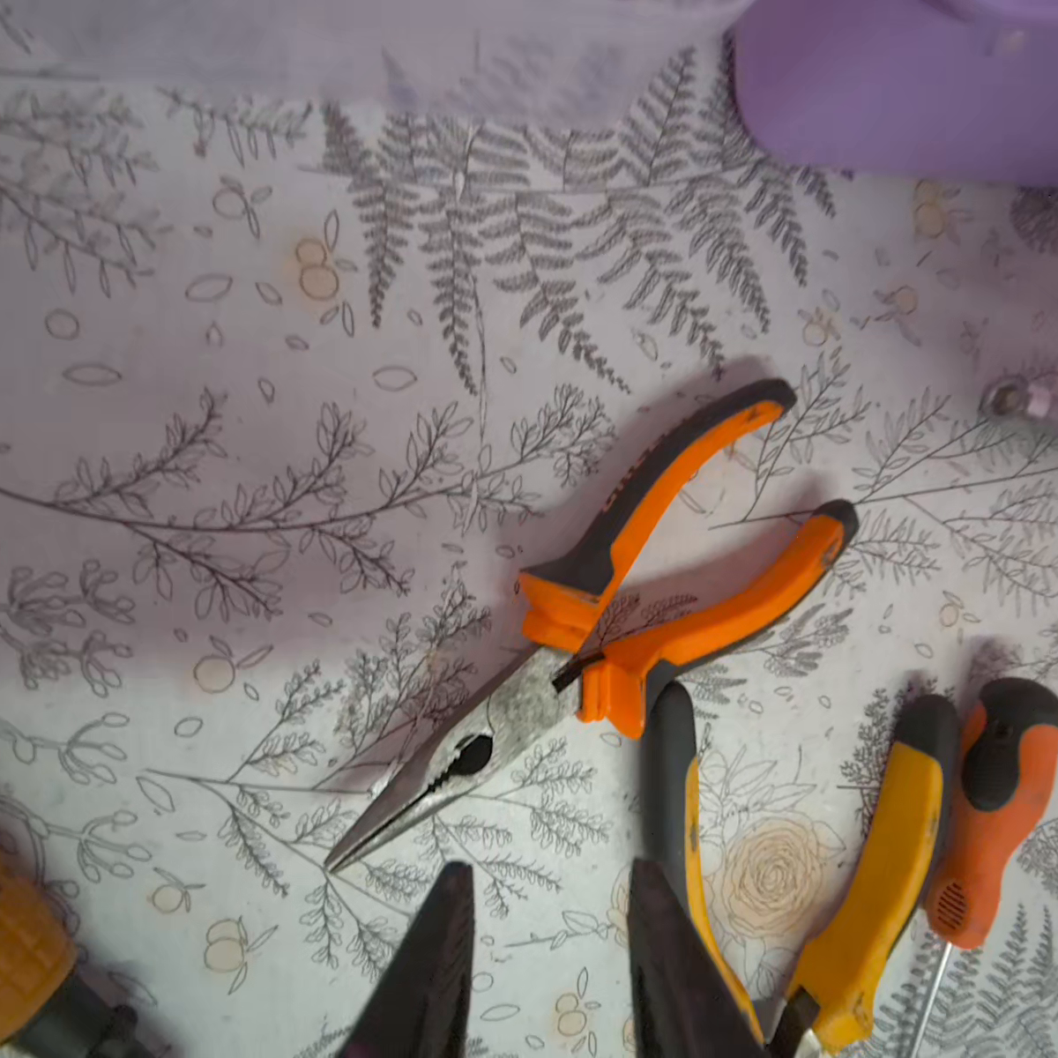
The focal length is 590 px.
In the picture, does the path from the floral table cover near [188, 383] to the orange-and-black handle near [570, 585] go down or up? Down
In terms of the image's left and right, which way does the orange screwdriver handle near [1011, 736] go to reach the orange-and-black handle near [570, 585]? Left
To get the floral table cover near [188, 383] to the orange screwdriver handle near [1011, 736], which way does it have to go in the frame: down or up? Down
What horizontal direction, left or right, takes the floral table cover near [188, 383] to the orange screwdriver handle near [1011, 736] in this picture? Right
